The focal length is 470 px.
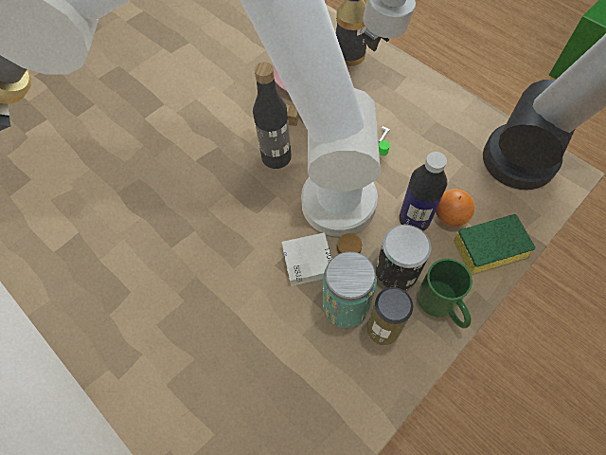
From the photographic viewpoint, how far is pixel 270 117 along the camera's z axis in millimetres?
794

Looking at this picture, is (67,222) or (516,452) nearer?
(67,222)

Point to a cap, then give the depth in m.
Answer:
(348, 244), 0.825 m

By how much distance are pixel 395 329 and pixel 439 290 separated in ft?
0.538

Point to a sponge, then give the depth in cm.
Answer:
(493, 244), 79.0 cm

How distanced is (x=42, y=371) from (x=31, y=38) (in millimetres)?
438

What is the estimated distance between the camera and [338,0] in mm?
2511

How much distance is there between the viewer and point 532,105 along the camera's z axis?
0.783m

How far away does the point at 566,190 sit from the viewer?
87.8cm

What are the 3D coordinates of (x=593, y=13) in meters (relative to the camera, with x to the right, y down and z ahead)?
(1.194, -0.879, 1.923)

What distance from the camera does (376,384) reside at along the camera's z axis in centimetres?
73.1

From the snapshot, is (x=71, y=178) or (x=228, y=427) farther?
(x=71, y=178)

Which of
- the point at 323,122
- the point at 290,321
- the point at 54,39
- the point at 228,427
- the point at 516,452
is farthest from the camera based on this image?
the point at 516,452

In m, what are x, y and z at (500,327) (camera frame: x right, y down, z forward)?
(0.709, 0.359, 1.679)

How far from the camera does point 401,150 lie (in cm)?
93.4

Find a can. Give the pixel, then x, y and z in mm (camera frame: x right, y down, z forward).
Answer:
[389,316], at (119, 122, 644)

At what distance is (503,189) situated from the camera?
0.884 m

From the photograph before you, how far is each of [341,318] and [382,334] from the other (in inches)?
2.60

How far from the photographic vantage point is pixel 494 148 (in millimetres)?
885

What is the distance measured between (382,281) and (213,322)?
0.293m
